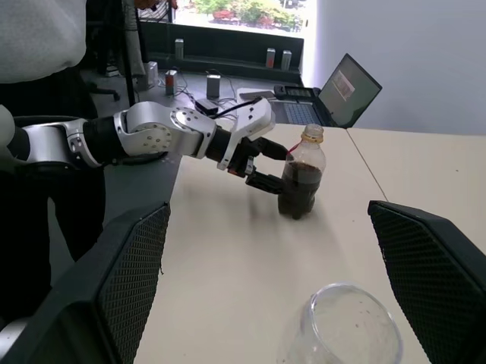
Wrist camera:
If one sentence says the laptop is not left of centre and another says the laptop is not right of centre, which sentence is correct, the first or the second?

the first

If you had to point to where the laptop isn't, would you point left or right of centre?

left

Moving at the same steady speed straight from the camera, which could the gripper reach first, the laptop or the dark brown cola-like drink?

the dark brown cola-like drink

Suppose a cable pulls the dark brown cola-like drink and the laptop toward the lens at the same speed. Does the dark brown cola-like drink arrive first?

yes

